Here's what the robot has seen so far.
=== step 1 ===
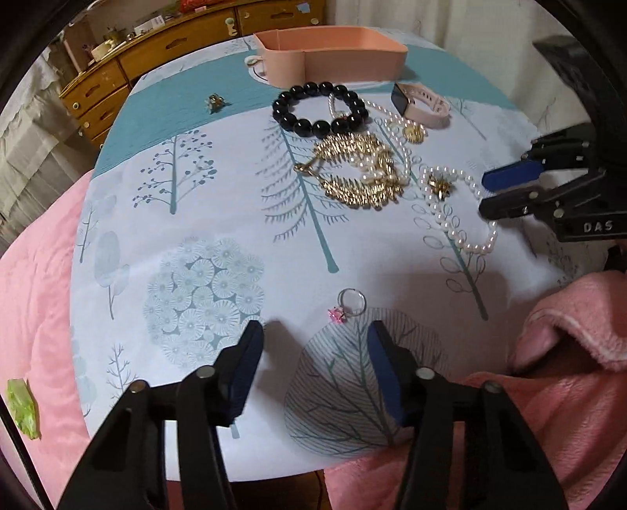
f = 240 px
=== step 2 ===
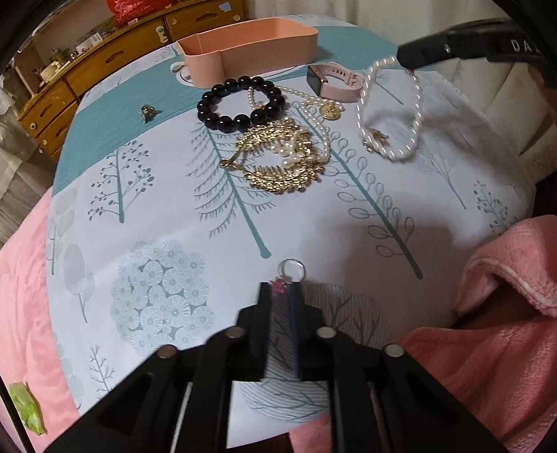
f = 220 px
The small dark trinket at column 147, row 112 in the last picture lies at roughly twenty centimetres from the camera.
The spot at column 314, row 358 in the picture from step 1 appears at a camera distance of twelve centimetres.
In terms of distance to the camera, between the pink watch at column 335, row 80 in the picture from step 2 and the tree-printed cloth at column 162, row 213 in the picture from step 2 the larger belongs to the pink watch.
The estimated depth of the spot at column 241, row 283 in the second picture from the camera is thirteen centimetres.
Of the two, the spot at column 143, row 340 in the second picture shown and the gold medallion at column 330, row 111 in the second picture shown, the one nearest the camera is the spot at column 143, row 340 in the second picture shown.
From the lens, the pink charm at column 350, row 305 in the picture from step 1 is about thirteen centimetres away.
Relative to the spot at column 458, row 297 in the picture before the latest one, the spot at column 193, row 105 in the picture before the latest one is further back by eight centimetres.
